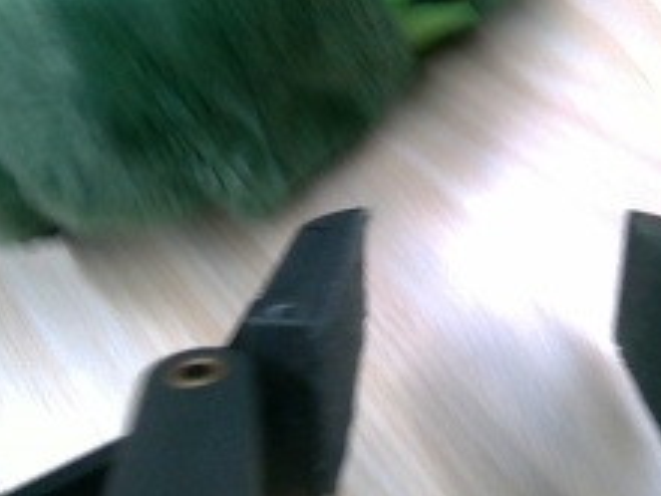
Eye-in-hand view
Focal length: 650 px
<question>Quick one: depth of the spot at pixel (40, 46) (cm)? Digits only.</question>
<answer>11.3</answer>
<question>how much deeper in the frame is the spot at pixel (258, 252) than the spot at pixel (180, 129)
Use cm. Digits only.</question>
<answer>2.0</answer>
<question>Of the two, the spot at pixel (157, 135) and the spot at pixel (492, 76), which is closest to the camera?</question>
<answer>spot at pixel (157, 135)</answer>
<question>So how far away from us is the spot at pixel (503, 351) in this picture (cm)? Digits only.</question>
<answer>12.1</answer>
<question>What's the distance to the spot at pixel (103, 374) from the camera position (cm)? Digits only.</question>
<answer>13.8</answer>
